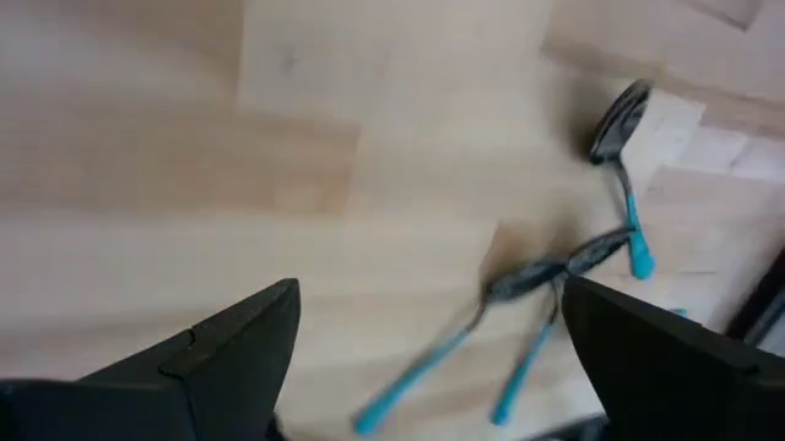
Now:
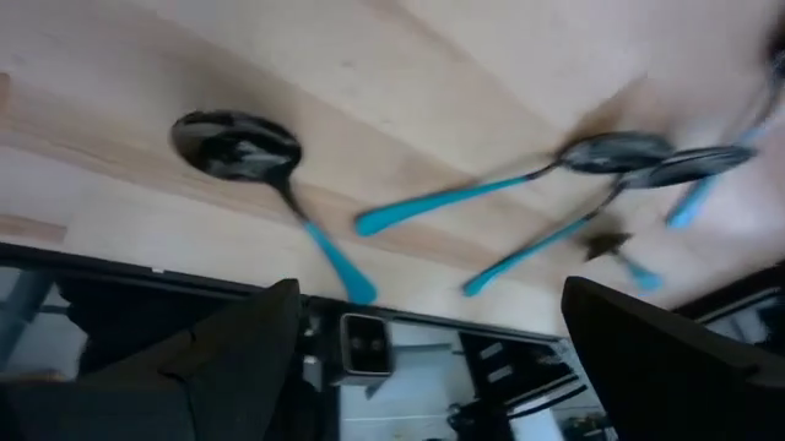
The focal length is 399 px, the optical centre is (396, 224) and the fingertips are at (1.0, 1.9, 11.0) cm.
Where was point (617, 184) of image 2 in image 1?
[555, 286]
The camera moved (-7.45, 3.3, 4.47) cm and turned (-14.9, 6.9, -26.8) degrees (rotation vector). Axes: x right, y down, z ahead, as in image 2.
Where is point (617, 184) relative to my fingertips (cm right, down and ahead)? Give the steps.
In image 1: (555, 286)
Lens distortion: small
Without the rotation = (555, 286) rotated by (14.9, -6.9, 26.8) degrees = (481, 235)
Disparity in x = 481 − 617 = -136 px
Pixels from centre = 481 − 396 = 85 px
Depth = (focal length × move right − pixels from centre × move ahead) / disparity = (399 × (-7.45) − 85 × 4.47) / (-136) = (-2972.55 − 379.95) / (-136) = -3352.5 / (-136) = 24.7 cm
Right of the camera ≈ 13.9 cm
Down from the camera ≈ -2.5 cm
From the fingertips = (right, down, depth) − fingertips = (13.9, -2.5, 24.7) − (1.0, 1.9, 11.0) = (12.9, -4.4, 13.7) cm
Is that point where the fingertips would close? no
